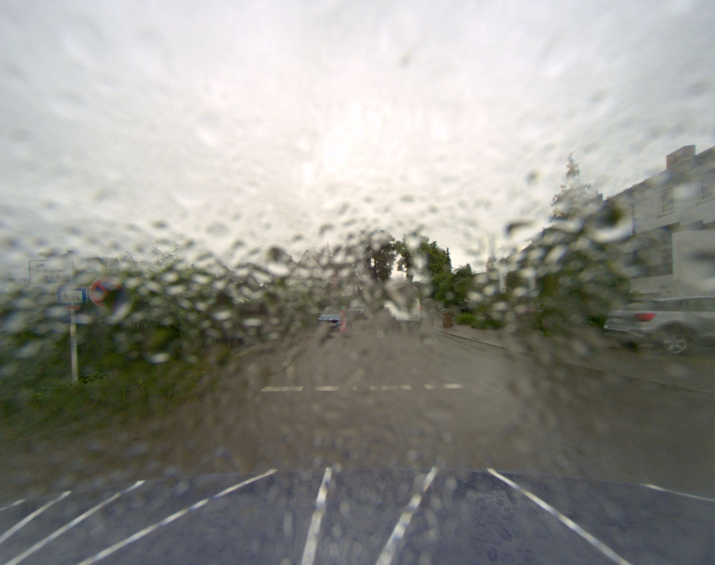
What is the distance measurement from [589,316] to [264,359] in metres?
12.3

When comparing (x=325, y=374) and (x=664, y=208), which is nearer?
(x=325, y=374)

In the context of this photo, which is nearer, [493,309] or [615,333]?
[615,333]

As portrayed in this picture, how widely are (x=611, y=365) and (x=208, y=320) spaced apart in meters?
9.84

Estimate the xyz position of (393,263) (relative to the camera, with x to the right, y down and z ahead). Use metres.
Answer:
(8.26, -4.53, 80.24)

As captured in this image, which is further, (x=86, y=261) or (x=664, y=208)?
(x=86, y=261)

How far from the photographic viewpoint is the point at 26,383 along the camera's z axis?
462cm

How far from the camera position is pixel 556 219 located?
21.6m

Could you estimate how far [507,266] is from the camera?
101 ft

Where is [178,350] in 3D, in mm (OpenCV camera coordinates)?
(-3960, 1497, 6476)

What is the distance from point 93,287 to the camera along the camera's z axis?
21.2 ft

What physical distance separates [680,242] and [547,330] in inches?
226

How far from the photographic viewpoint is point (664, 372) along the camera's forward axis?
7206mm

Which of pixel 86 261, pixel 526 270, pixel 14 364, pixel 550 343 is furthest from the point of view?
pixel 86 261

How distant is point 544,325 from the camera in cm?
1317

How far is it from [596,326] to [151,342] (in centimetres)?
1506

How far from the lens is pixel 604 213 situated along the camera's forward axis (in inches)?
879

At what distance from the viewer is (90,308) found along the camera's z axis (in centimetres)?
521

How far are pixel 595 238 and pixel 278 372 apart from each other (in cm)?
1813

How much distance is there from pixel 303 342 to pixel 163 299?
7.63m

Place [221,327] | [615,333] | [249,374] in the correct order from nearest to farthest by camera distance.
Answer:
[249,374], [221,327], [615,333]

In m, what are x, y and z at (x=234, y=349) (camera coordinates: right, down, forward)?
(-3.66, 1.95, 8.76)

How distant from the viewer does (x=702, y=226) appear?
15.8 meters
